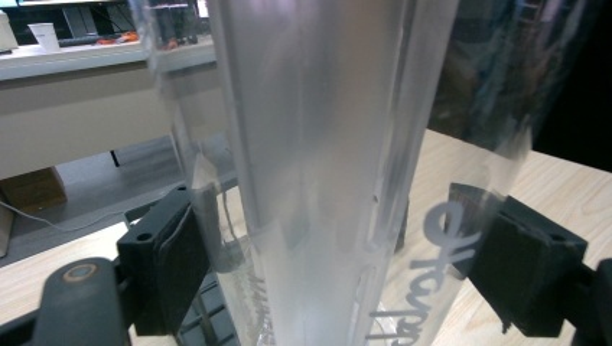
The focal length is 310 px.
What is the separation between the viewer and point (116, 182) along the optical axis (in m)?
1.75

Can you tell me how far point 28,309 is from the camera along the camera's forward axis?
0.29 meters

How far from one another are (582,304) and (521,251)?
13 millimetres

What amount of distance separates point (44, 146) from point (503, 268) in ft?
5.23

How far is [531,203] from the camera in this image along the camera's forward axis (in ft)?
1.25

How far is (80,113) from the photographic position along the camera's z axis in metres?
1.24

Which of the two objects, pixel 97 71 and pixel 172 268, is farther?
pixel 97 71

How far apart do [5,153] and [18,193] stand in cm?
40.7

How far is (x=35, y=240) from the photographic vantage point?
4.403ft

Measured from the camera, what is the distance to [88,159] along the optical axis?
2009 millimetres

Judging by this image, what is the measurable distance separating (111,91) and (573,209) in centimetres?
147.8

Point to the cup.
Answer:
[325, 173]

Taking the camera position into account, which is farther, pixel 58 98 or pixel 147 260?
pixel 58 98

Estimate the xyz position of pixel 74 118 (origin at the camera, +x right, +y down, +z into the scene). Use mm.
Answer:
(-926, -218, 1241)

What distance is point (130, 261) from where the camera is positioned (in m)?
0.07

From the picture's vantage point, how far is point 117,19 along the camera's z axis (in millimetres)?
1665

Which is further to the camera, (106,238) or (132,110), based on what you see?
(132,110)

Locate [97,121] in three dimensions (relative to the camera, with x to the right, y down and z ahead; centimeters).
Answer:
(-86.7, -21.4, 129.1)
